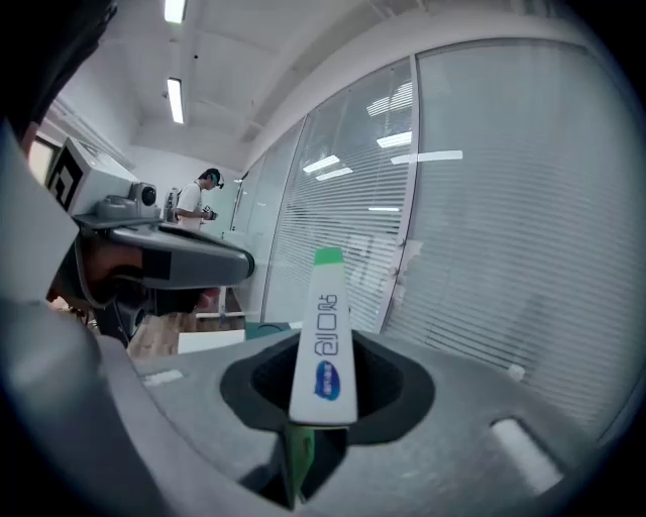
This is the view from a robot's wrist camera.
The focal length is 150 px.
Estimate depth: the person at (198,198).

125.6 centimeters.

I want to know how far the surface at (415,184) is from the camera.

47.0 centimeters.

What's the 3D distance the person at (198,198) to the surface at (259,244)?

83.0 centimeters.

Which is farther away in this picture, the surface at (259,244) or the surface at (353,199)?

The surface at (259,244).

The surface at (403,127) is how far from the camera?

51.0 centimeters.

